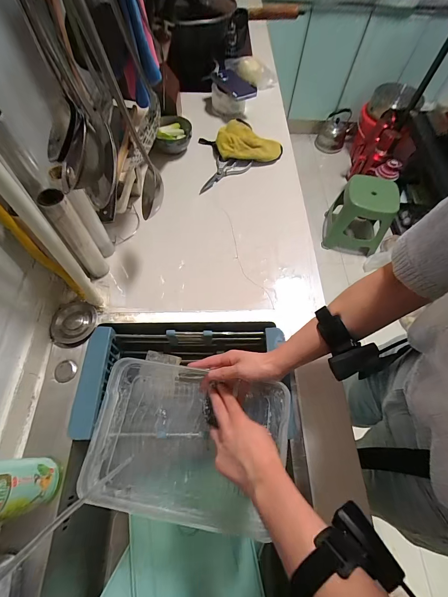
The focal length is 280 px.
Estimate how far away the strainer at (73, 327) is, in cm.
52.6
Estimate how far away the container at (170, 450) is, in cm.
46.3
